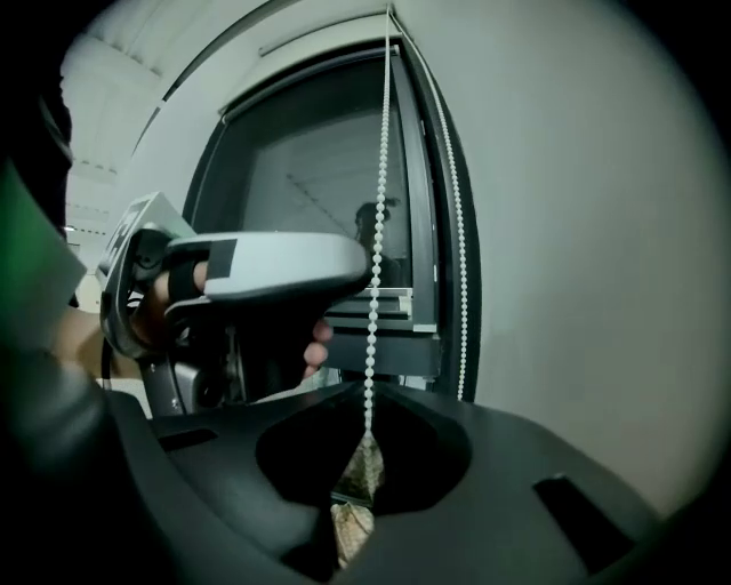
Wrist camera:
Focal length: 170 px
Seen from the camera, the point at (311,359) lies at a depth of 13 cm.
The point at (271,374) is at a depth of 12 cm.
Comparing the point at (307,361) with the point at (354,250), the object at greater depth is the point at (307,361).
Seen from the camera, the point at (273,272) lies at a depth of 8 cm.
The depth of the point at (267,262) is 8 cm.
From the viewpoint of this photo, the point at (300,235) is 9 cm away.
